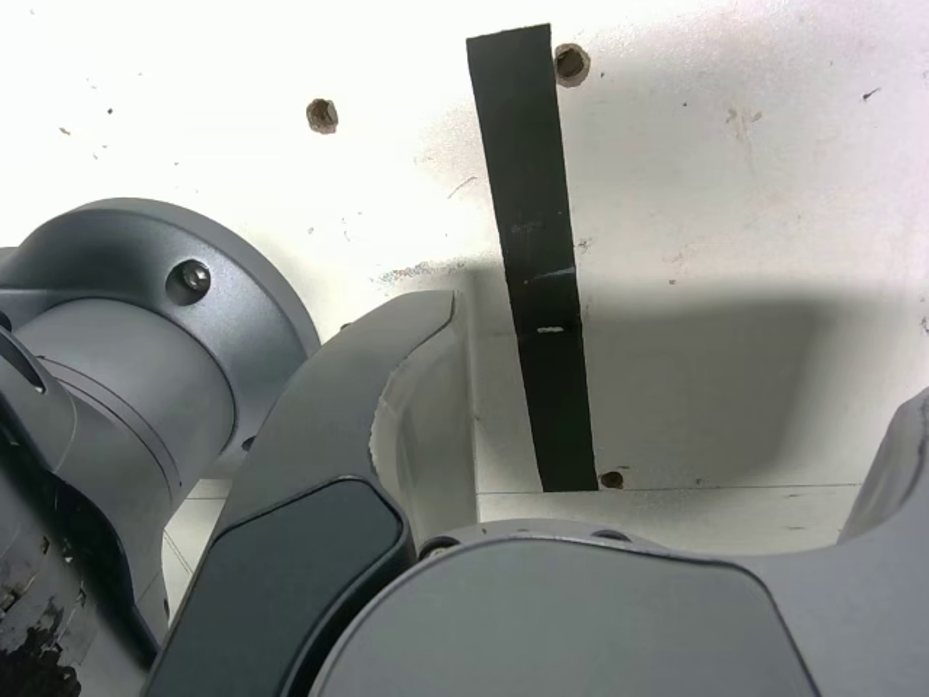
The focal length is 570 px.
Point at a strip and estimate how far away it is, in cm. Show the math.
Position in the image: (540, 291)
Endpoints: (503, 264), (574, 256)
Apparent span = √((574 − 503)² + (264 − 256)²) = 71 px
Physical span ≈ 2.0 cm
Depth = focal length × physical span / apparent span = 570 × 2.0 / 71 = 16.1 cm
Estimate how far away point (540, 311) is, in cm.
17.0
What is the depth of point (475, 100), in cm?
14.1
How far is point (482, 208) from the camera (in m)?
0.156
